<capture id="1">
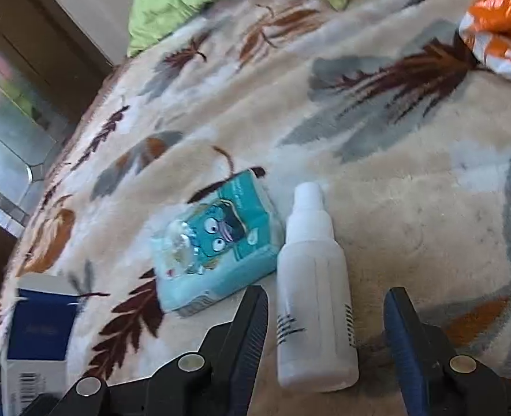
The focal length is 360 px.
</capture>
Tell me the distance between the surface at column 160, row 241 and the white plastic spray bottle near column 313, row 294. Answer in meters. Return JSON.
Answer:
{"value_m": 0.114}
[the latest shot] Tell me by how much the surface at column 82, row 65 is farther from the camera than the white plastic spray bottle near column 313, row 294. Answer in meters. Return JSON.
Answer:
{"value_m": 0.805}
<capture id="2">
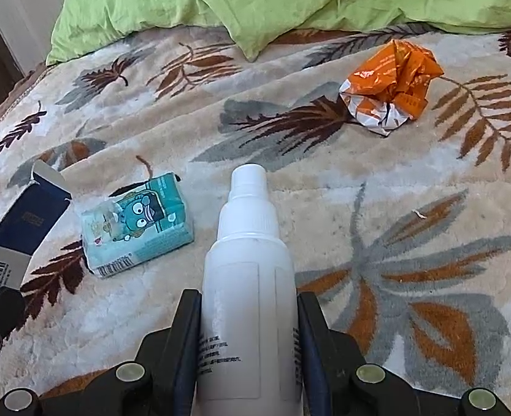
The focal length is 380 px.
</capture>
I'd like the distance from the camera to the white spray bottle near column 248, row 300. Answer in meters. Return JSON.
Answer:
{"value_m": 0.104}
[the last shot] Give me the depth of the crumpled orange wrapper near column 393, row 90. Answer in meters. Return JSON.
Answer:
{"value_m": 0.259}
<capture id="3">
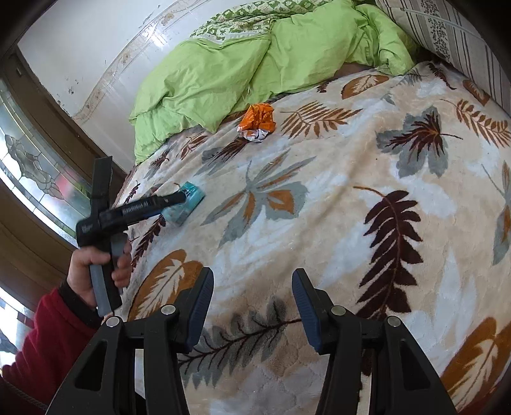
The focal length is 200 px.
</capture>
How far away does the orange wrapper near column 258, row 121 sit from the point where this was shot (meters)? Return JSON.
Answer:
{"value_m": 0.326}
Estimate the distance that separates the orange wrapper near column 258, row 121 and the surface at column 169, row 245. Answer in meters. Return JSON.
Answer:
{"value_m": 0.265}
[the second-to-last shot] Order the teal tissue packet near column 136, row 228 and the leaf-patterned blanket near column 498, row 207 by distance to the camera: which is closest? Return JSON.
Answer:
{"value": "leaf-patterned blanket"}
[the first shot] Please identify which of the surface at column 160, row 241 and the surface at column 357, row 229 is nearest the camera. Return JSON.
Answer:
{"value": "surface at column 357, row 229"}
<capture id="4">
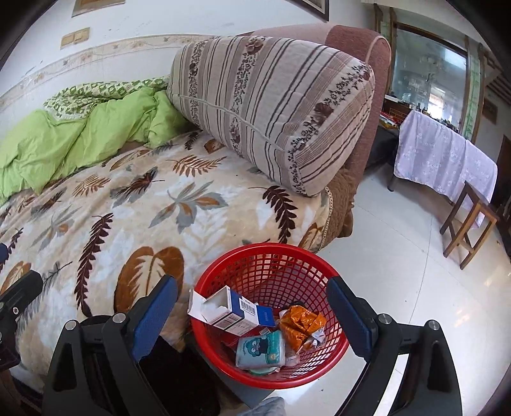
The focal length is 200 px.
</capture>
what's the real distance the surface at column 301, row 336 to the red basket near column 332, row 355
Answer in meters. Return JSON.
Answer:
{"value_m": 0.060}
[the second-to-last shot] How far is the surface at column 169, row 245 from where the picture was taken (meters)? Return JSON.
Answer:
{"value_m": 0.297}
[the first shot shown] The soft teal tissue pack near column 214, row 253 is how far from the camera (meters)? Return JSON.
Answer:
{"value_m": 0.178}
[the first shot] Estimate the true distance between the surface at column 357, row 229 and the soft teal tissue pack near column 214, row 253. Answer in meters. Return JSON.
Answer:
{"value_m": 0.072}
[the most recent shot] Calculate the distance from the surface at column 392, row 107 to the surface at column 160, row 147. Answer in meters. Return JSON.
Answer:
{"value_m": 2.955}
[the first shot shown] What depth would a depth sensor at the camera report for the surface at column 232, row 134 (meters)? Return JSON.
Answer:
{"value_m": 0.257}
